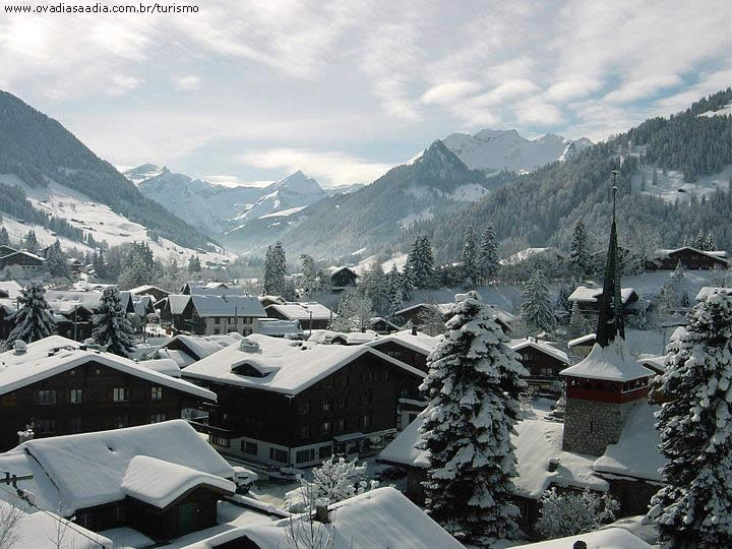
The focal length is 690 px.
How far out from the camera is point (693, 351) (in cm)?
2538

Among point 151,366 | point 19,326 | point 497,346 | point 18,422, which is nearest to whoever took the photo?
point 497,346

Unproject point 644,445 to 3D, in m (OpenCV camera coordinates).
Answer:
(14.16, 8.72, 35.00)

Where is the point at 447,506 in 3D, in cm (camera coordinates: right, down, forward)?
(362, 1029, 3044)

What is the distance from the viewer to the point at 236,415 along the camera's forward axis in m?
47.1

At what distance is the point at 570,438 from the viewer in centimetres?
3725

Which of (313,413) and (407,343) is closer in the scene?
(313,413)

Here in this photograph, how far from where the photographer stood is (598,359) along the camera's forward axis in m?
37.6

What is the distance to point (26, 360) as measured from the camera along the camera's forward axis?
44.1 m

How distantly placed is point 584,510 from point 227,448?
25438 millimetres

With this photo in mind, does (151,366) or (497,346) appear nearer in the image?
(497,346)

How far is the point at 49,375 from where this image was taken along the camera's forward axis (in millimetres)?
37469

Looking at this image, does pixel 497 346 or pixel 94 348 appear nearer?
pixel 497 346

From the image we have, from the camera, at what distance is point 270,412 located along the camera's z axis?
44.8 meters

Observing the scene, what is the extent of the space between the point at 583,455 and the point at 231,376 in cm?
2360

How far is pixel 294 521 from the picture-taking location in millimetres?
19547

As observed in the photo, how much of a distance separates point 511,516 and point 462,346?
908cm

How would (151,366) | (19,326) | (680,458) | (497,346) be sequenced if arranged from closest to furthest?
(680,458), (497,346), (151,366), (19,326)

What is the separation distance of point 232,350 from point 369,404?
11.6 metres

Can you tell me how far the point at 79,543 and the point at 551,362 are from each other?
59.5 metres

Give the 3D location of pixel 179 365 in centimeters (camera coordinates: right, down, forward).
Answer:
(-1810, 883, 6669)

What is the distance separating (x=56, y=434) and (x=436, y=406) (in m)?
21.9

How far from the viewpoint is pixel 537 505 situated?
111 ft
